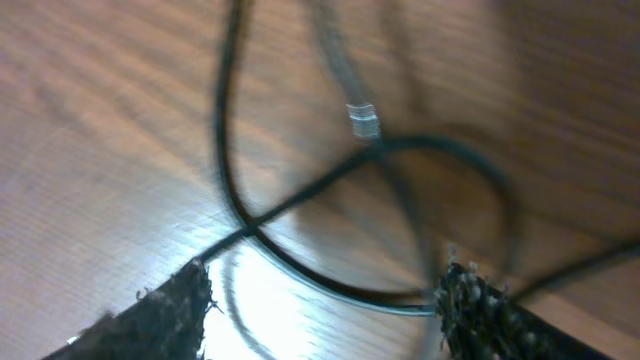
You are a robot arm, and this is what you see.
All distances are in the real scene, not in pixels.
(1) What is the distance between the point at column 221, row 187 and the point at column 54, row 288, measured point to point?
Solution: 10.2 cm
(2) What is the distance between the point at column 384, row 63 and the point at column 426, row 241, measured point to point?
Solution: 7.8 cm
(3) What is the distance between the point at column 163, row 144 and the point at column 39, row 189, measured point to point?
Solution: 7.0 cm
